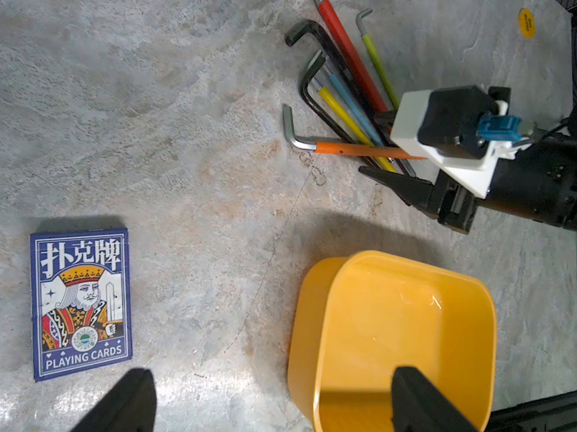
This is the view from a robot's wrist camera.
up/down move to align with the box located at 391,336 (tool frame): down: 21 centimetres
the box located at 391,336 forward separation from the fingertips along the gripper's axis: 20 centimetres
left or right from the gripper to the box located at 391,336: right
